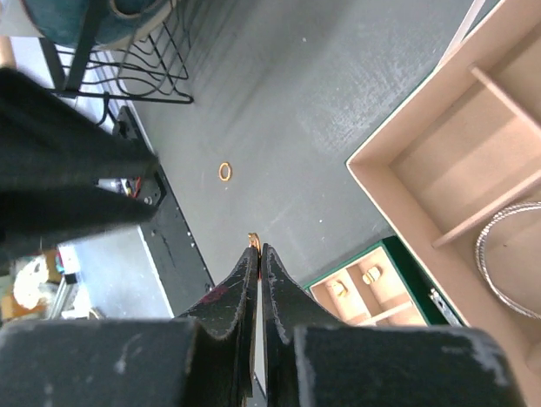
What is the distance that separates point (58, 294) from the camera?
866 mm

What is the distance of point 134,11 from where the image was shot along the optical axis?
0.34m

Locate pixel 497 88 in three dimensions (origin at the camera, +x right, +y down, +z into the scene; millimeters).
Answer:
(122, -62, 183)

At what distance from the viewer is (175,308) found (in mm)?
513

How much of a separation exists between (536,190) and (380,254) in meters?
0.11

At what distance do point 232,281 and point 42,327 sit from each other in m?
0.07

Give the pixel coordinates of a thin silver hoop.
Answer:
(477, 253)

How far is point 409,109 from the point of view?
19.8 cm

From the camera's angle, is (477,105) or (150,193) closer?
(477,105)

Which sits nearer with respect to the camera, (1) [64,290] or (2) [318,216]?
(2) [318,216]

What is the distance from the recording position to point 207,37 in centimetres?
42.2

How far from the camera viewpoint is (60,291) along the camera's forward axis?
86.2 cm

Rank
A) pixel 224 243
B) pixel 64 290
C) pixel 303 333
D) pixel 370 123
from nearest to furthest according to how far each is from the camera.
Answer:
pixel 303 333
pixel 370 123
pixel 224 243
pixel 64 290

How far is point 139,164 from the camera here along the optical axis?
156mm

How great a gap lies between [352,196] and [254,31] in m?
0.21

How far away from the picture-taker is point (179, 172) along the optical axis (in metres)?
0.49

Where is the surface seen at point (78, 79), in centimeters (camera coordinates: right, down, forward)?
(-19.1, -12.3, 33.6)

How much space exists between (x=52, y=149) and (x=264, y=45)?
270mm
